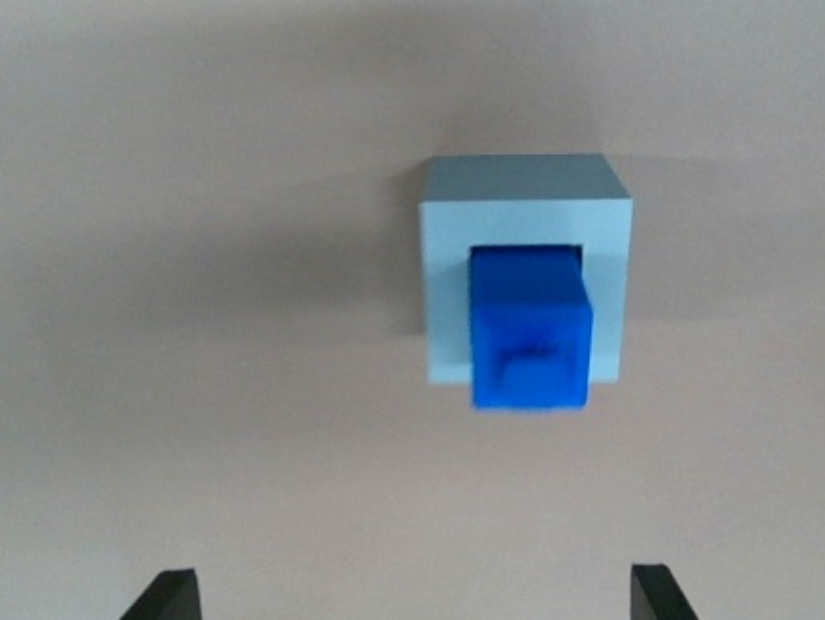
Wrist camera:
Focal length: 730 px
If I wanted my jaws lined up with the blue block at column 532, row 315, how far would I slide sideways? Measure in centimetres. About 3.4 cm to the right, I think.
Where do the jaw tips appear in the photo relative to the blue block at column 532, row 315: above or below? In the photo, the jaw tips are below the blue block at column 532, row 315.
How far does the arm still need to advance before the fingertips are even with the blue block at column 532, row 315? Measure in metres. About 0.131 m, forward only.
